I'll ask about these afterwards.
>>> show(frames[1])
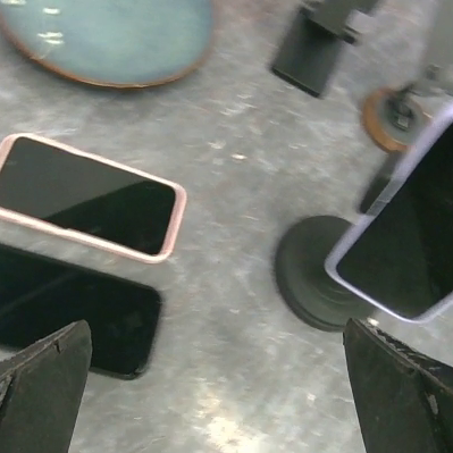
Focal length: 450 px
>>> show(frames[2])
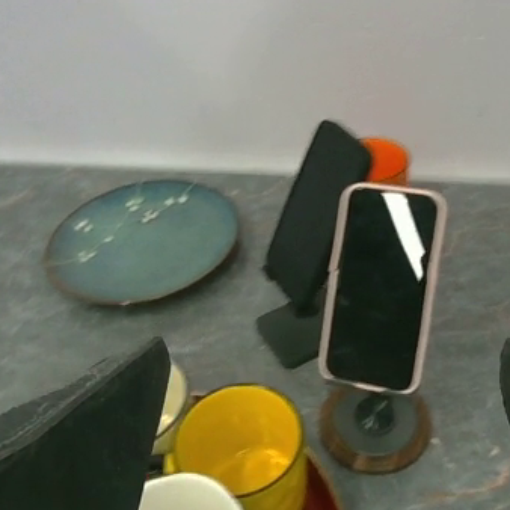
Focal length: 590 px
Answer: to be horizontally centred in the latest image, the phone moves left.
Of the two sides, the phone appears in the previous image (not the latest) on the left.
